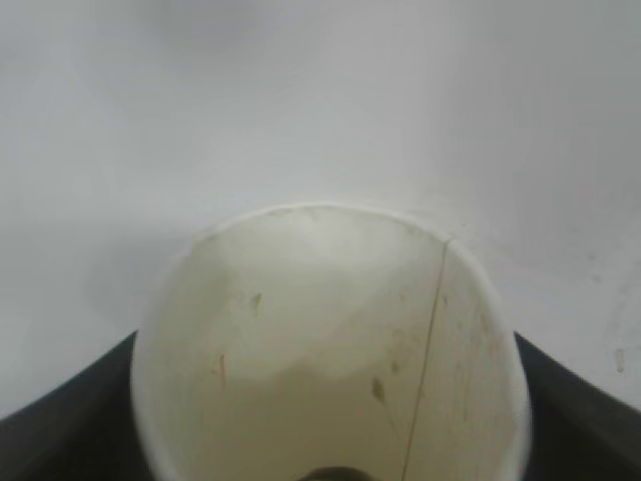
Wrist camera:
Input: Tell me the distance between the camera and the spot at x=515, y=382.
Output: Approximately 9.3 cm.
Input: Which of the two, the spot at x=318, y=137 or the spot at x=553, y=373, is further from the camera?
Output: The spot at x=318, y=137.
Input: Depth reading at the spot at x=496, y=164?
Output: Approximately 14.4 cm.
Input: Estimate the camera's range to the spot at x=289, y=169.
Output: Approximately 15.0 cm.
